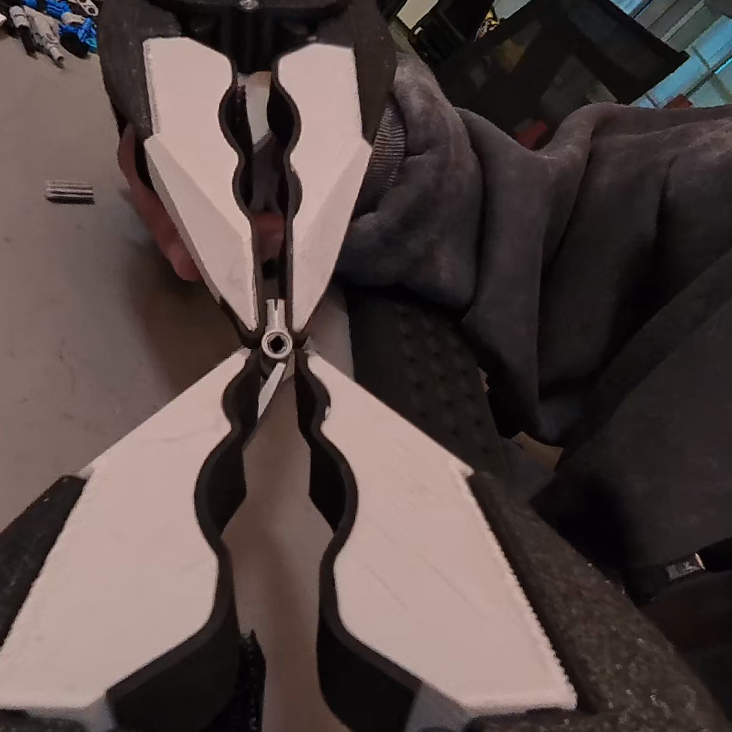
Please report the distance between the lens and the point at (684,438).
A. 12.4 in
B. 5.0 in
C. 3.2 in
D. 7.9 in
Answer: A. 12.4 in
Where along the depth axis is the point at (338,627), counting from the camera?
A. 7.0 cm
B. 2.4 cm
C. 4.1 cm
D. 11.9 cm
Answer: A. 7.0 cm
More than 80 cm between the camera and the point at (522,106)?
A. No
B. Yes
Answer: B. Yes
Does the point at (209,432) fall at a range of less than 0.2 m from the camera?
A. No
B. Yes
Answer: B. Yes
